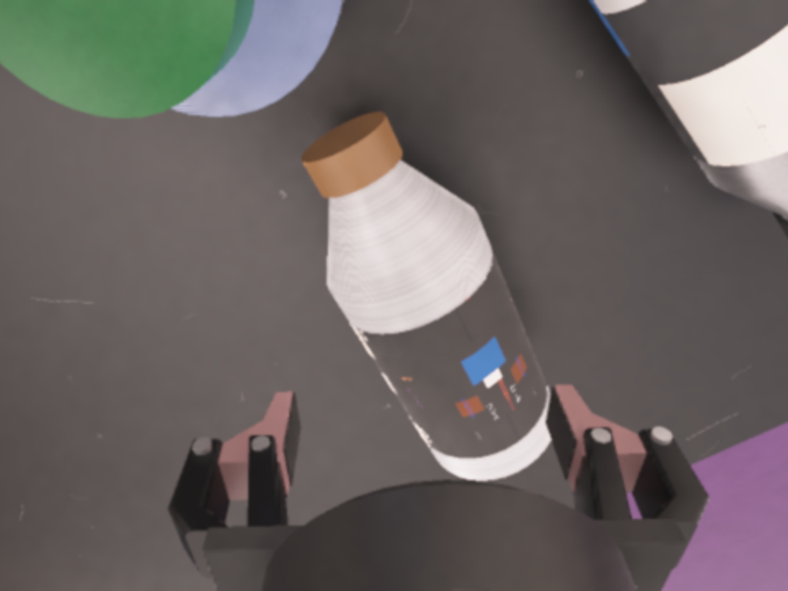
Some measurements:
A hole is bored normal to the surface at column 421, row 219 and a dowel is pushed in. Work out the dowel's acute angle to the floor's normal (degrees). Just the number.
47
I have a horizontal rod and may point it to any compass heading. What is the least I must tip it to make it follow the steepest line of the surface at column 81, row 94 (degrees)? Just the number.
0
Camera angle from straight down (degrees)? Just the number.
34
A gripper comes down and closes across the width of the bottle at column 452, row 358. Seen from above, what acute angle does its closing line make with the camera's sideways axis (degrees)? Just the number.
20
